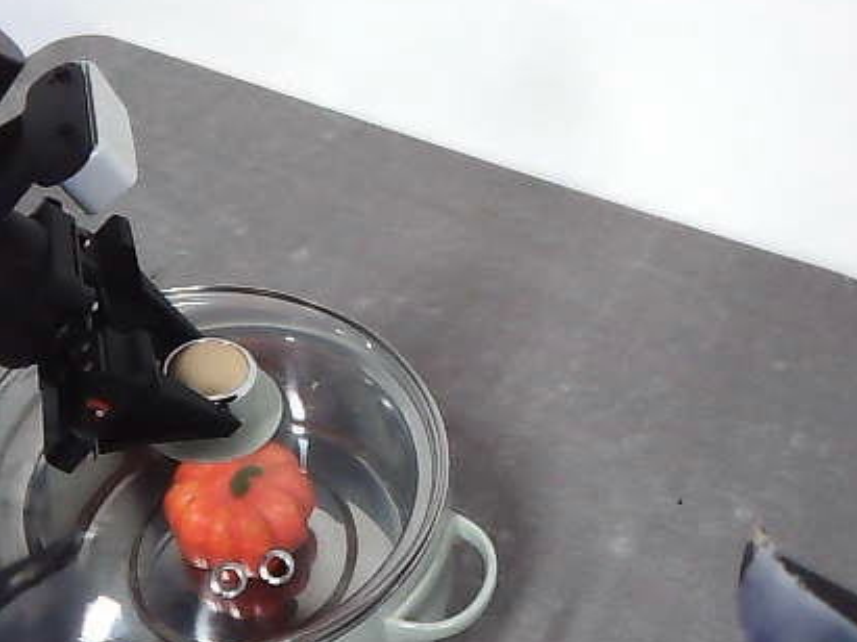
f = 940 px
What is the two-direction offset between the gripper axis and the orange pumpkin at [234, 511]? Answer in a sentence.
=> Aligning the claw with the orange pumpkin at [234, 511] in the tool frame takes 4 in to the left and 7 in down.
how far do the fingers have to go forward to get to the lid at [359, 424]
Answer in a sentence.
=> The approach-axis offset between the TCP and the lid at [359, 424] is 16 in.
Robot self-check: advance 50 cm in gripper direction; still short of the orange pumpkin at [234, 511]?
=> no
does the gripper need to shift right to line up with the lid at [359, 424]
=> no
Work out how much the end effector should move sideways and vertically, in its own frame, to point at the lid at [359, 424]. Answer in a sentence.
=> Aligning the claw with the lid at [359, 424] in the gripper's own frame takes 1 in to the left and 6 in down.
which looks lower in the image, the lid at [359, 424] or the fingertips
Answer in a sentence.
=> In the image, the fingertips appear lower than the lid at [359, 424].
